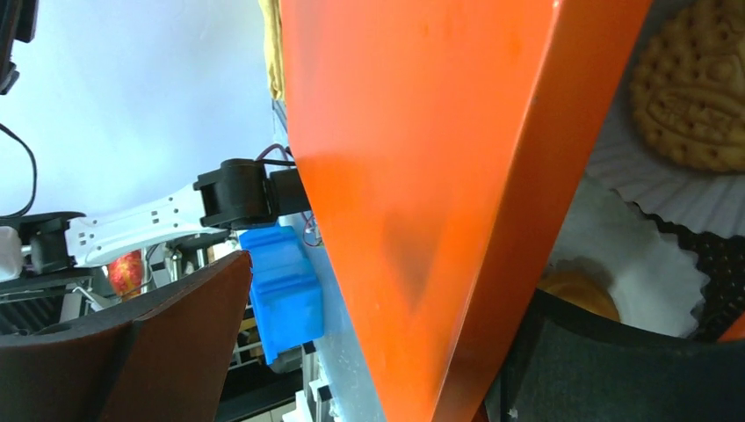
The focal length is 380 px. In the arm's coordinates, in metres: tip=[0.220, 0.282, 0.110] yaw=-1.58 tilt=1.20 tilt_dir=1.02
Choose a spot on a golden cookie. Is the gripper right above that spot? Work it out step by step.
Golden cookie: pixel (567, 285)
Going straight down, the gripper lands at: (367, 255)
Offset right in the picture ≈ 0.030 m
Offset up in the picture ≈ -0.018 m
Picture right, in the arm's axes = (cos(yaw), sin(yaw)) = (cos(-1.58), sin(-1.58)) = (-0.009, -1.000)
Picture up, in the arm's axes = (-sin(yaw), cos(yaw)) = (1.000, -0.009)
Move = offset right * picture right + offset up * picture up = 0.030 * (-0.009, -1.000) + (-0.018) * (1.000, -0.009) = (-0.018, -0.030) m
New position = tip + move = (0.220, 0.282) + (-0.018, -0.030) = (0.202, 0.252) m
Distance to move = sqrt((-0.018)^2 + (-0.030)^2) = 0.035 m
Lined up (within 0.02 m)? 0.035 >= 0.02, so no
